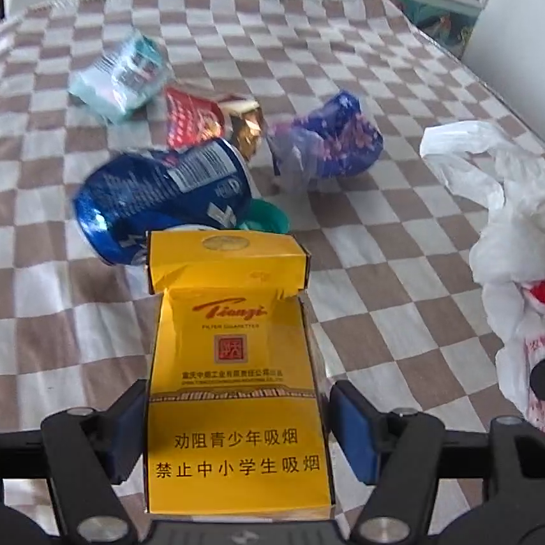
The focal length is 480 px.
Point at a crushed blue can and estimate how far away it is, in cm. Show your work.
Pixel: (140, 193)
Edges: (81, 227), (244, 165)
Size in pixels = √((244 - 81)² + (227 - 165)²) = 174 px
Actual size ≈ 10.3 cm
Distance from the camera = focal length · actual size / size in pixels = 480 · 10.3 / 174 = 28.4 cm
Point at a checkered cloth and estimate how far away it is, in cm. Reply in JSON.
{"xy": [44, 328], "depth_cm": 26.5}
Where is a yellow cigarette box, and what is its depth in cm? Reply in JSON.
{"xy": [235, 438], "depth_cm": 12.7}
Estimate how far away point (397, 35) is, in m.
0.671
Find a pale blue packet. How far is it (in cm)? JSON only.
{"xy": [129, 74], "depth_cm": 39.2}
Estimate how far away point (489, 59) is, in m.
1.146
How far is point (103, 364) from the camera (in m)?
0.256
